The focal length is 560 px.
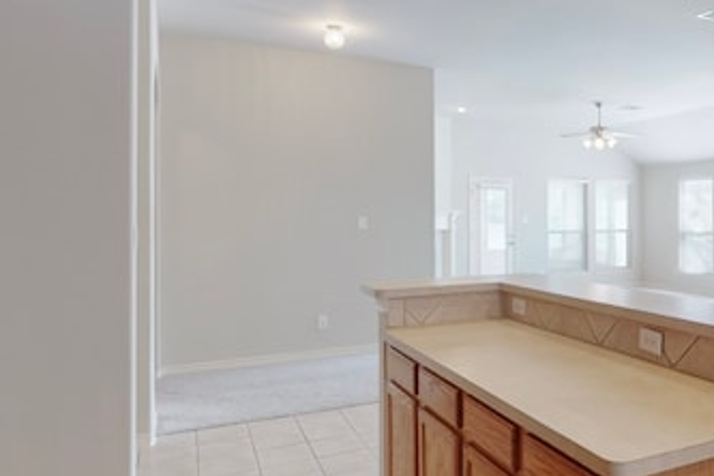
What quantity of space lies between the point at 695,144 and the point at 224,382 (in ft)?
25.9

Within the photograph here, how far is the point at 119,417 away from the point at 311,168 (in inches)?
138

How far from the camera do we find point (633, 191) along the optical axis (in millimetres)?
10183

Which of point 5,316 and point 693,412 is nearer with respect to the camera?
point 693,412

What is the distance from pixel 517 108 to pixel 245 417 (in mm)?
5702

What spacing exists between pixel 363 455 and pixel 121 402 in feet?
5.14

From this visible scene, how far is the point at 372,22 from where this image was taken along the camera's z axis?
14.7 ft

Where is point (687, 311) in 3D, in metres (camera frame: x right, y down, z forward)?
(1.12, 0.25, 1.76)

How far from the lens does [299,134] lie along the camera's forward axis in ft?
17.9

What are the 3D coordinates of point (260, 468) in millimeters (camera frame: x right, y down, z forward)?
(-512, 1295, 3310)

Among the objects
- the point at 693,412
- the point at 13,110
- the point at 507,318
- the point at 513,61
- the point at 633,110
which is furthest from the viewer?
the point at 633,110

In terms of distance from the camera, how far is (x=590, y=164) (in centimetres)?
980

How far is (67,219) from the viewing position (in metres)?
2.25

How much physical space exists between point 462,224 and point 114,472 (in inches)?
284

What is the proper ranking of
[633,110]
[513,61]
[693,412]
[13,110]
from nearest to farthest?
[693,412] < [13,110] < [513,61] < [633,110]

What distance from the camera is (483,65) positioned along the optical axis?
5.62 metres

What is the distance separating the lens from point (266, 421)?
404 centimetres

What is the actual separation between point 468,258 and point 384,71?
422 centimetres

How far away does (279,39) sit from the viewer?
510 cm

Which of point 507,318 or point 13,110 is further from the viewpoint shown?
point 507,318

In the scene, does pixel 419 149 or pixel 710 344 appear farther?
pixel 419 149

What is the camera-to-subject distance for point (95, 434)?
7.54 feet

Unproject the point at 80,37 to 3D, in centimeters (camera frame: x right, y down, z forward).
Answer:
(-102, -76, 224)
